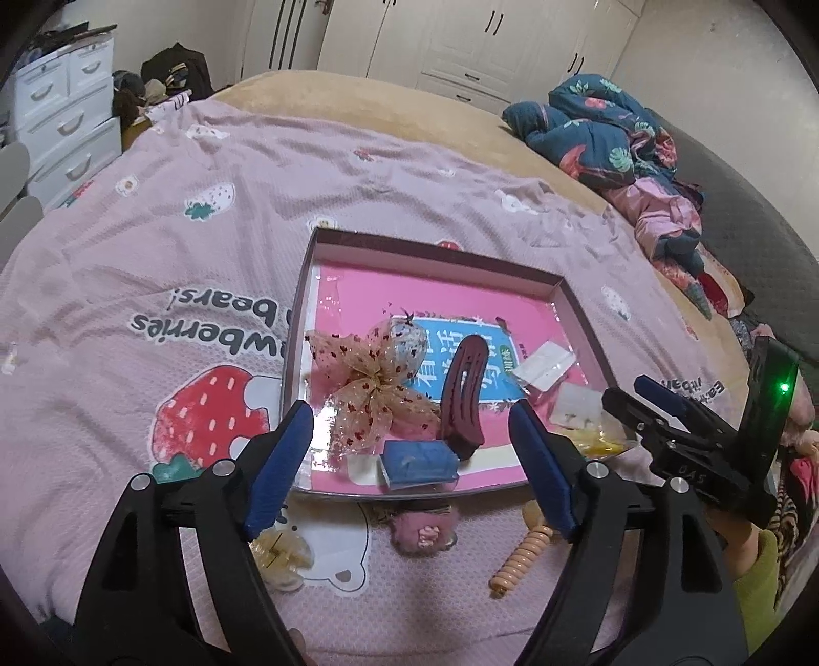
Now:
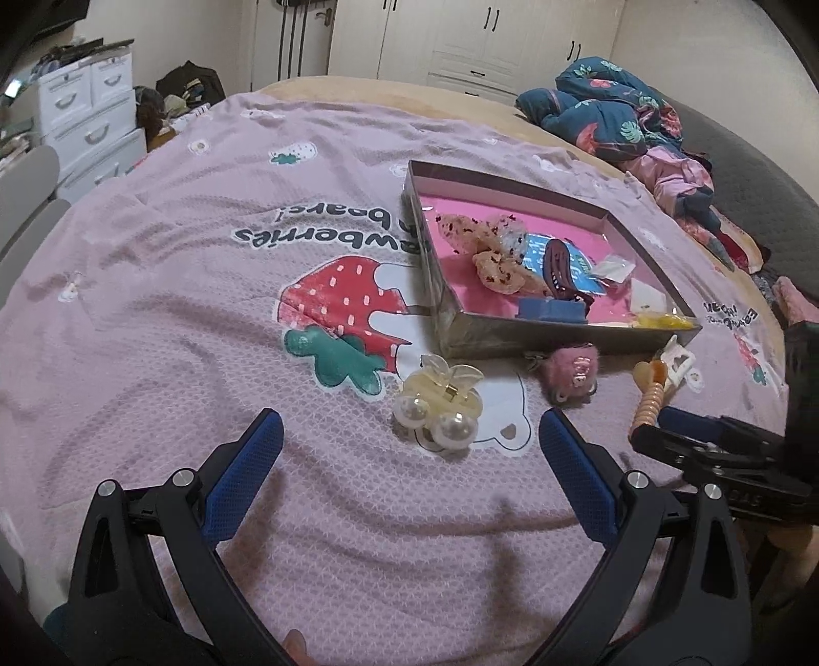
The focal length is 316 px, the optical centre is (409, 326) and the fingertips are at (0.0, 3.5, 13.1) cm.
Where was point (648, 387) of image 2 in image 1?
[533, 530]
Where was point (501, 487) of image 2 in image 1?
[326, 622]
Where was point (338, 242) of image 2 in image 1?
[217, 344]
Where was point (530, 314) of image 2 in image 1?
[391, 465]
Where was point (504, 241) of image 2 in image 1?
[394, 355]
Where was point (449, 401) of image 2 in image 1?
[271, 562]
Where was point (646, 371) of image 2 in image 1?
[536, 512]
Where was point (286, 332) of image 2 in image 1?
[154, 466]
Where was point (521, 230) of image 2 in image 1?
[417, 339]
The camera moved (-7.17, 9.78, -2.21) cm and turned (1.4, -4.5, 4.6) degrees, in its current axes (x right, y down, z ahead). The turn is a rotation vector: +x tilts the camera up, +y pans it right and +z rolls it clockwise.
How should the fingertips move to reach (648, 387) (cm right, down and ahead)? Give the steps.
In image 1: (533, 530)
Lens distortion: too large to triangulate
Depth ≈ 19.4 cm
Right of the camera ≈ 19.0 cm
Down from the camera ≈ 4.8 cm
From the fingertips = (right, down, depth) - fingertips = (19.0, 4.8, 19.4) - (0.0, 3.5, 13.1) = (19.0, 1.3, 6.3) cm
Between the fingers? no
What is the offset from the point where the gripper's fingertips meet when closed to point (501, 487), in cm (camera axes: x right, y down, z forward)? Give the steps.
In image 1: (326, 622)
Lens distortion: too large to triangulate
Depth ≈ 13.9 cm
Right of the camera ≈ 4.6 cm
Down from the camera ≈ 8.1 cm
From the fingertips = (right, down, depth) - fingertips = (4.6, 8.1, 13.9) - (0.0, 3.5, 13.1) = (4.6, 4.6, 0.8) cm
Between the fingers? no
